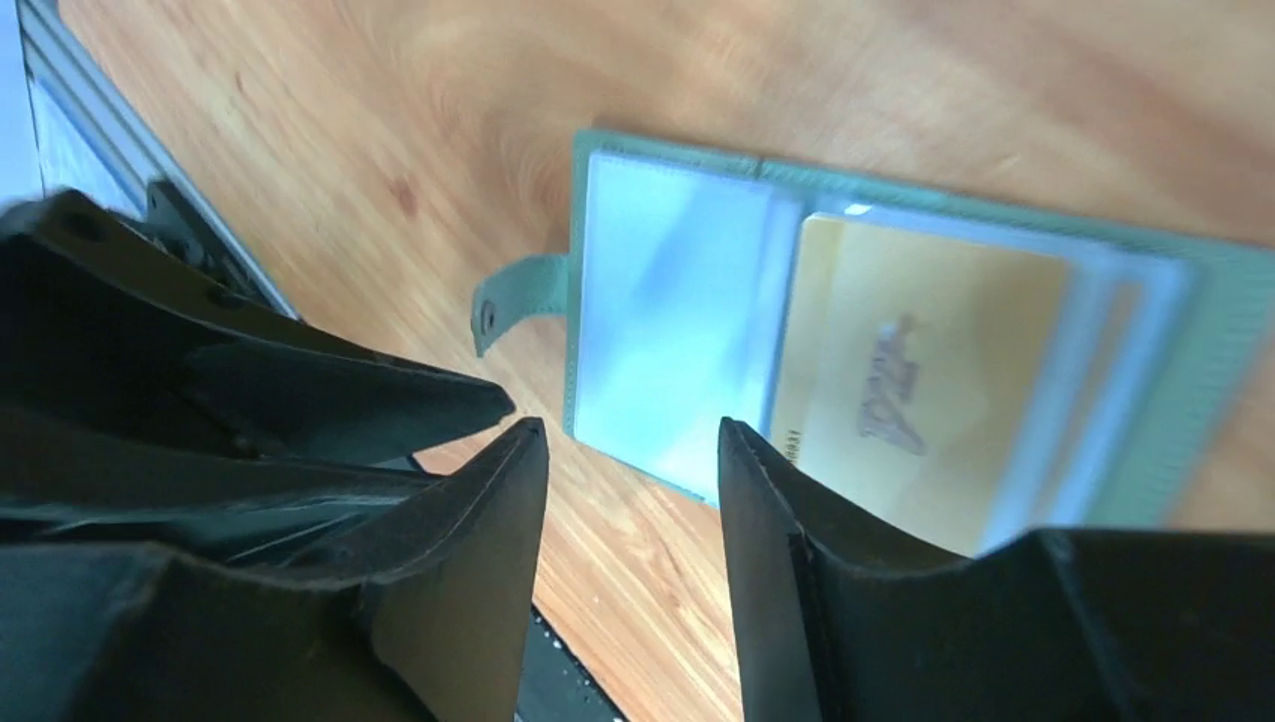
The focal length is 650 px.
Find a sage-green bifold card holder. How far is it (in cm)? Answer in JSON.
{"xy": [976, 352], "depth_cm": 13.9}
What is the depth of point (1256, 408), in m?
0.120
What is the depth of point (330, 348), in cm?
17.3
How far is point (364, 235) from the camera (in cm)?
28.3
